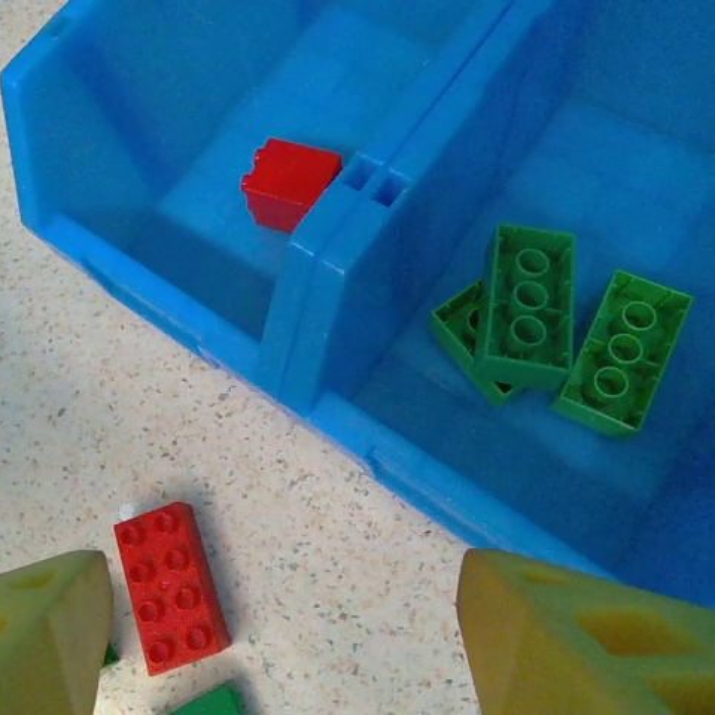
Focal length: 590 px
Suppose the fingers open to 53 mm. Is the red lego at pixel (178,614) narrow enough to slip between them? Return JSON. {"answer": true}
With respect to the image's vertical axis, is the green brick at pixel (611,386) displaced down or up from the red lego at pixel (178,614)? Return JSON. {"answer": "up"}
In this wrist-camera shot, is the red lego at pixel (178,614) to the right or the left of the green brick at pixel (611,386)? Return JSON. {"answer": "left"}
